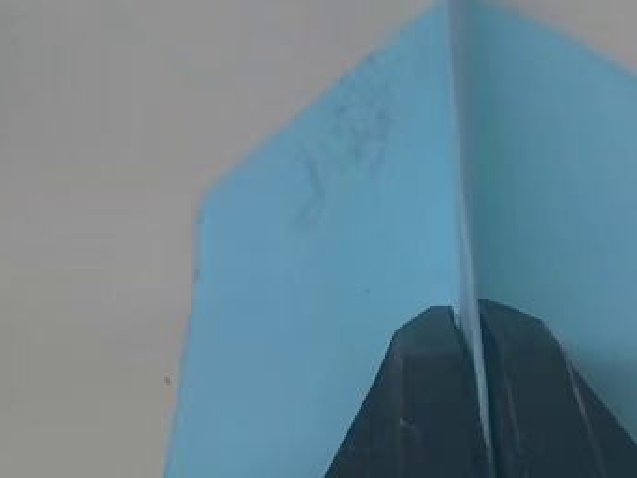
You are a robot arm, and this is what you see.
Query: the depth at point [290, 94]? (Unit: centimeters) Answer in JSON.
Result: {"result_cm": 13.2}
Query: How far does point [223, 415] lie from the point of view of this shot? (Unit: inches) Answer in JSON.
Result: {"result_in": 4.2}
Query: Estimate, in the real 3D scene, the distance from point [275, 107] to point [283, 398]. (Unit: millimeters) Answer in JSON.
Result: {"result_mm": 53}
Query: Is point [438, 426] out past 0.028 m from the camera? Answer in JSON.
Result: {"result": true}
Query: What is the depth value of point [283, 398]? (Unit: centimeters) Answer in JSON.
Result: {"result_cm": 10.6}
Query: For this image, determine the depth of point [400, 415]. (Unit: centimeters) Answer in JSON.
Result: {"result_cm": 6.9}
